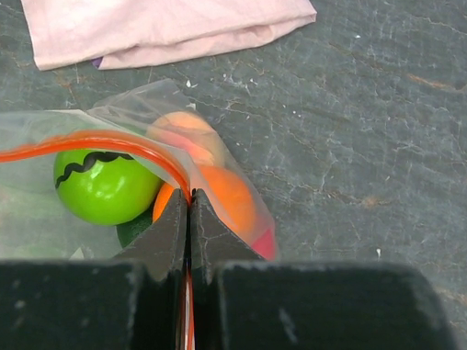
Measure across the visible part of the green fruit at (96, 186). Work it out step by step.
Real span: about 7.7 cm
Opposite edges: (55, 182), (156, 194)
Apparent span = sqrt((156 - 55)^2 + (194 - 182)^2) = 102 px
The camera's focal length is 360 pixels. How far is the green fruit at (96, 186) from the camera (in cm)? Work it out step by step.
Distance from the camera = focal length * real span / apparent span = 360 * 7.7 / 102 = 27.2 cm
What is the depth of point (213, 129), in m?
0.387
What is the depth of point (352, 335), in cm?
3.0
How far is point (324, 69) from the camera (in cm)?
42.1
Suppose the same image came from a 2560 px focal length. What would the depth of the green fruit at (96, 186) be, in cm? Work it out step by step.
Distance from the camera = focal length * real span / apparent span = 2560 * 7.7 / 102 = 193.3 cm
